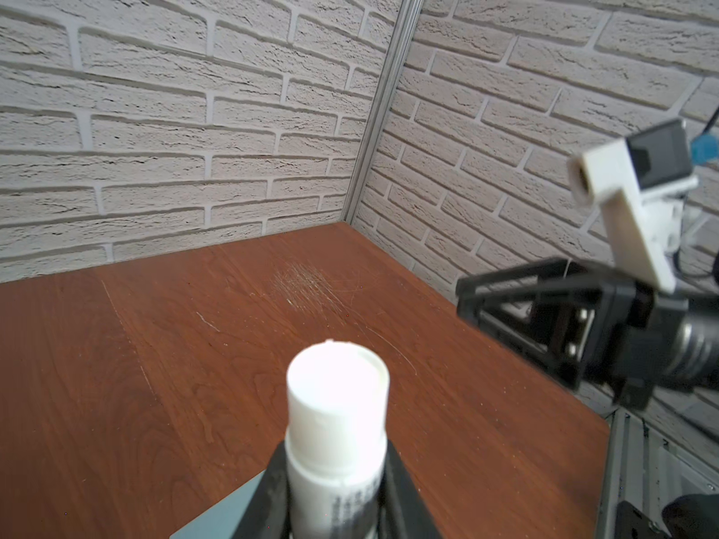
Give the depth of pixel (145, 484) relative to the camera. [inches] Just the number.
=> 10.6
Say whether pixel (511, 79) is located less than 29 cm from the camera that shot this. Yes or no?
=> no
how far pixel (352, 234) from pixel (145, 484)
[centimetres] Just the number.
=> 65.1
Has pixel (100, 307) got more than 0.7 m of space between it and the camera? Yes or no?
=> no
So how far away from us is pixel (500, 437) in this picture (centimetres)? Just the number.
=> 46.5
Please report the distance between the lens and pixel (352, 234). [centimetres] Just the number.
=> 82.8
